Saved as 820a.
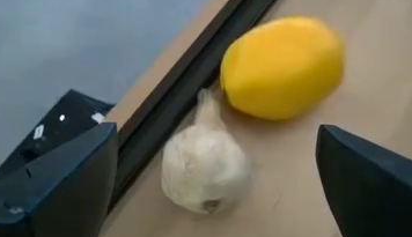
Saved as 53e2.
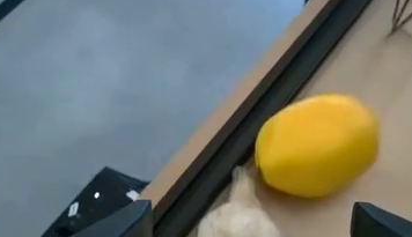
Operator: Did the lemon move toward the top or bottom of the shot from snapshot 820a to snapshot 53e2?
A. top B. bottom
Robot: B.
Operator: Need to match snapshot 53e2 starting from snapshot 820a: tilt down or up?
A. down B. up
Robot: B.
